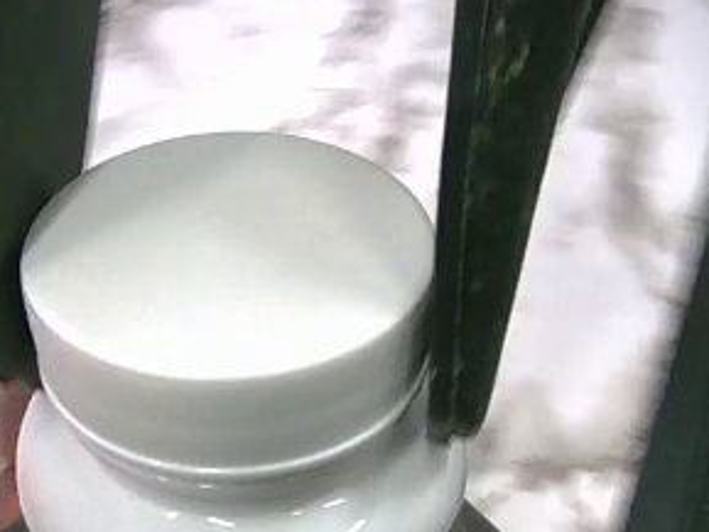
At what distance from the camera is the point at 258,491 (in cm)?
8.4

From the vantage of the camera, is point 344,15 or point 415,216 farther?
point 344,15

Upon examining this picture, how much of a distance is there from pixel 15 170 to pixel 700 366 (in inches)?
15.97

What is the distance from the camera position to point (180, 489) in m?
0.085

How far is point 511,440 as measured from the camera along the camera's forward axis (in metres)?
0.406

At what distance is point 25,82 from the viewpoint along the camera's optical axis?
0.092 meters

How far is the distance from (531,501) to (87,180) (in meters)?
0.326

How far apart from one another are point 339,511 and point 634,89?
504 millimetres

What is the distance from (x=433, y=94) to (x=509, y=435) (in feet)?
0.668

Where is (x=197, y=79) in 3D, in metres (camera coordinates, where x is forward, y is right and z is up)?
(0.510, -0.082, 0.095)

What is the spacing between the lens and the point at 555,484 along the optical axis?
39.5 centimetres

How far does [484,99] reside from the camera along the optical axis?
77 millimetres

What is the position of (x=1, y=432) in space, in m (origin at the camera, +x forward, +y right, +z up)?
(0.359, -0.136, -0.064)

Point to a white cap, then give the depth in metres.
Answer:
[229,297], 0.083 metres

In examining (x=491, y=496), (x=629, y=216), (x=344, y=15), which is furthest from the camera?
(x=344, y=15)

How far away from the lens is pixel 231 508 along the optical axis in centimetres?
8.6

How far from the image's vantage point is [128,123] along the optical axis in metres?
0.483

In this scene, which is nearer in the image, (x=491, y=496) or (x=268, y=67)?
(x=491, y=496)
